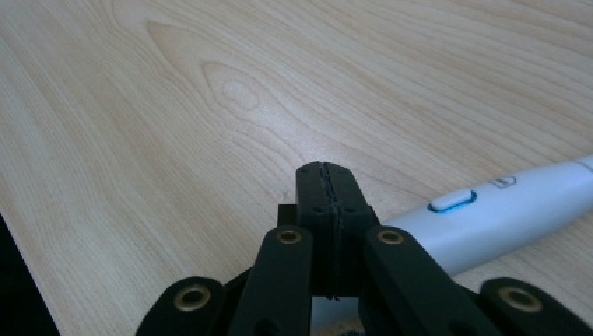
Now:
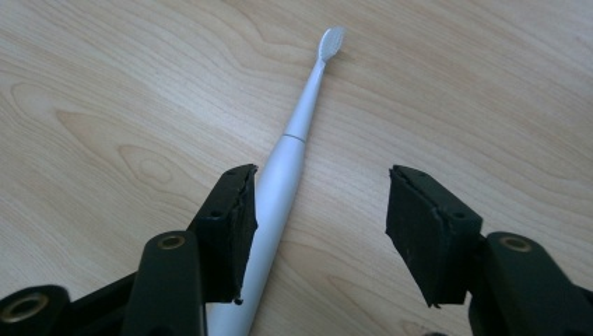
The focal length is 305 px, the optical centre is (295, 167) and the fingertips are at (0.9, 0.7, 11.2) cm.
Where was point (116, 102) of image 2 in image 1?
[212, 17]
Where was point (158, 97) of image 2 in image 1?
[260, 13]
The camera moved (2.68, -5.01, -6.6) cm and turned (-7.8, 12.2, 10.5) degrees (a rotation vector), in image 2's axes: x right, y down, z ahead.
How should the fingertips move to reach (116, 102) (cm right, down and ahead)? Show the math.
Same point in image 1: (212, 17)
Lens distortion: small
Corrected for the turn = (212, 17) rotated by (7.8, -12.2, -10.5) degrees = (90, -29)
Shift in y = -29 - 102 = -131 px
Pixels from centre = -29 - 167 = -196 px
Depth = (focal length × move down - pixels from centre × move ahead) / shift = (305 × (-5.01) - (-196) × (-6.6)) / (-131) = (-1528.05 - 1293.6) / (-131) = -2821.65 / (-131) = 21.5 cm
Right of the camera = (x - centre x) × depth / focal length = (116 - 295) × 21.5 / 305 = -12.6 cm
Down from the camera = (y - centre y) × depth / focal length = (102 - 167) × 21.5 / 305 = -4.6 cm
From the fingertips = (right, down, depth) - fingertips = (-12.6, -4.6, 21.5) - (0.9, 0.7, 11.2) = (-13.5, -5.3, 10.3) cm
Would the fingertips close on that exact spot? no
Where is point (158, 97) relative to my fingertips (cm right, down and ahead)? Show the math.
Same point in image 1: (260, 13)
Lens distortion: small
Corrected for the turn = (260, 13) rotated by (7.8, -12.2, -10.5) degrees = (149, -38)
Shift in y = -38 - 97 = -135 px
Pixels from centre = -38 - 167 = -205 px
Depth = (focal length × move down - pixels from centre × move ahead) / shift = (305 × (-5.01) - (-205) × (-6.6)) / (-135) = (-1528.05 - 1353) / (-135) = -2881.05 / (-135) = 21.3 cm
Right of the camera = (x - centre x) × depth / focal length = (158 - 295) × 21.3 / 305 = -9.6 cm
Down from the camera = (y - centre y) × depth / focal length = (97 - 167) × 21.3 / 305 = -4.9 cm
From the fingertips = (right, down, depth) - fingertips = (-9.6, -4.9, 21.3) - (0.9, 0.7, 11.2) = (-10.5, -5.6, 10.1) cm
Would the fingertips close on that exact spot? no
